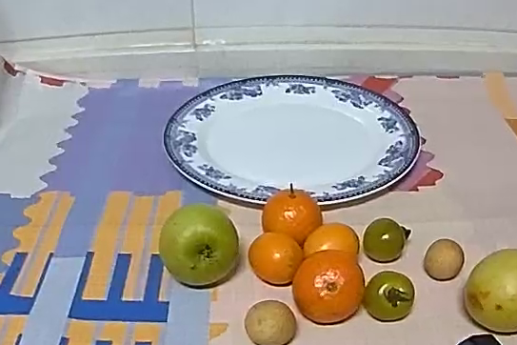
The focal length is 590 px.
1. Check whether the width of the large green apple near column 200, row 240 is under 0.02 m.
No
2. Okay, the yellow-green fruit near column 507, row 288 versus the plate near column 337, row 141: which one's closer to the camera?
The yellow-green fruit
